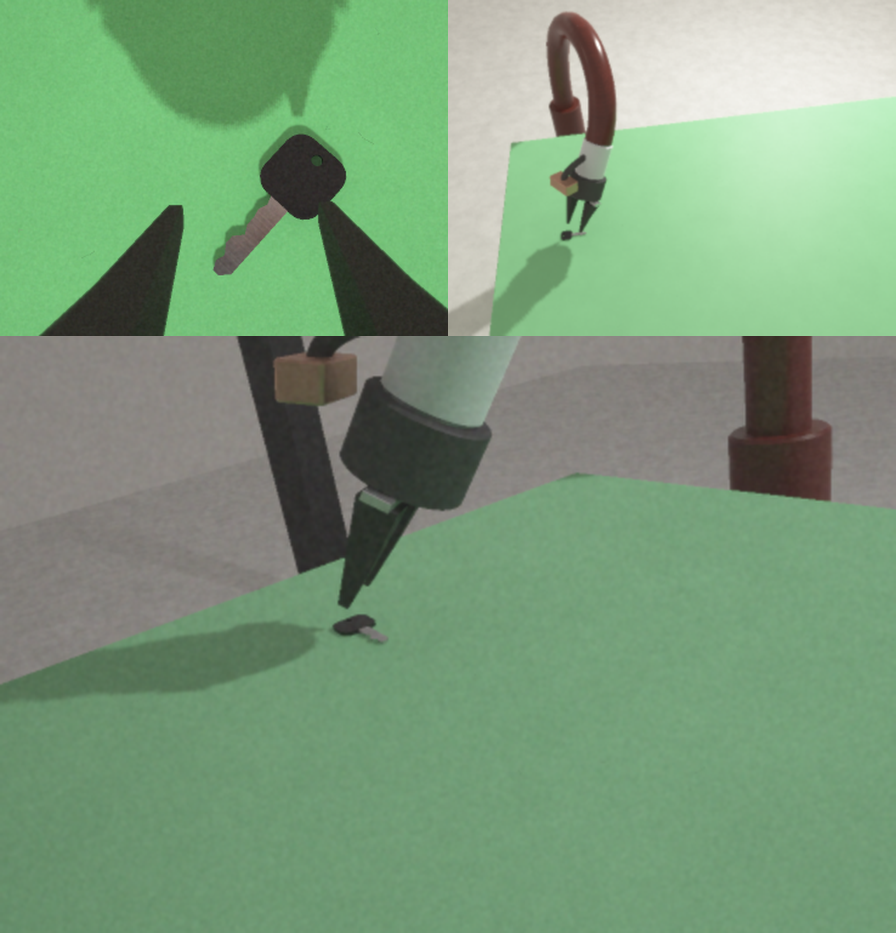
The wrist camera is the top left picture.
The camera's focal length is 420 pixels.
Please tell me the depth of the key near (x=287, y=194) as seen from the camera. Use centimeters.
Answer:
14.3 cm
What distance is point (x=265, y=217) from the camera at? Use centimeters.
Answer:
14.3 cm
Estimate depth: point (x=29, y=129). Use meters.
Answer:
0.159 m
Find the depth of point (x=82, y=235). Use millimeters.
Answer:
151 mm
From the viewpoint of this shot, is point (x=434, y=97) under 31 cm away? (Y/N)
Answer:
Y
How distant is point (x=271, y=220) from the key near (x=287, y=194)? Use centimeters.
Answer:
1.0 cm
